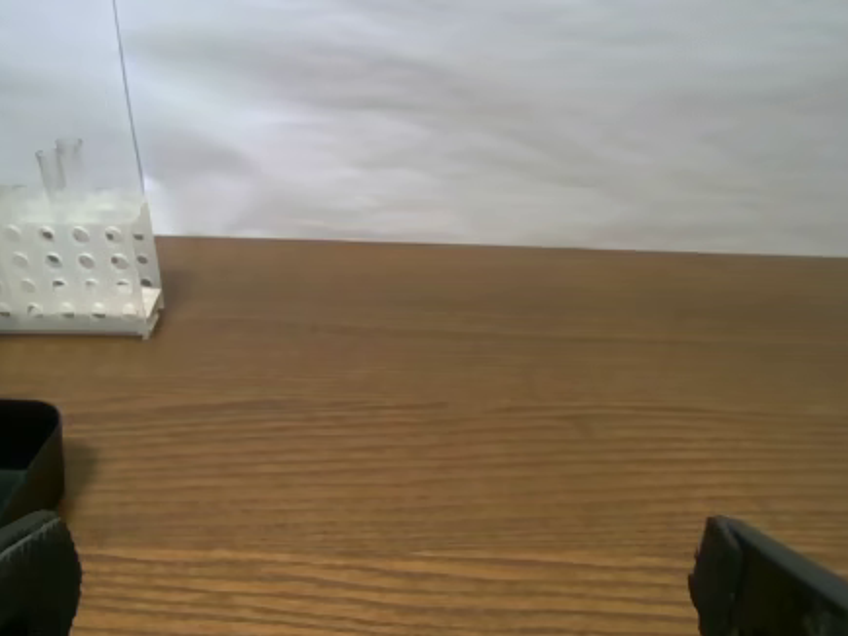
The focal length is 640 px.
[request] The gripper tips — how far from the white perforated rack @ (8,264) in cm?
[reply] About 42.9 cm straight-line.
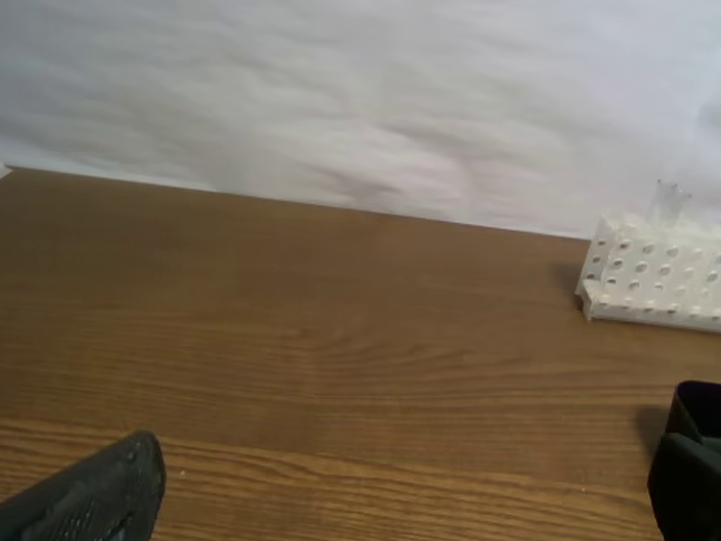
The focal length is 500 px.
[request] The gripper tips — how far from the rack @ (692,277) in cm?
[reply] About 43.7 cm straight-line.
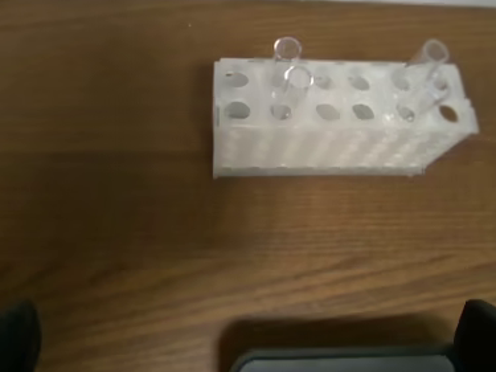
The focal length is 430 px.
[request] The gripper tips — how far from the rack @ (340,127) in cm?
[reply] About 20.9 cm straight-line.
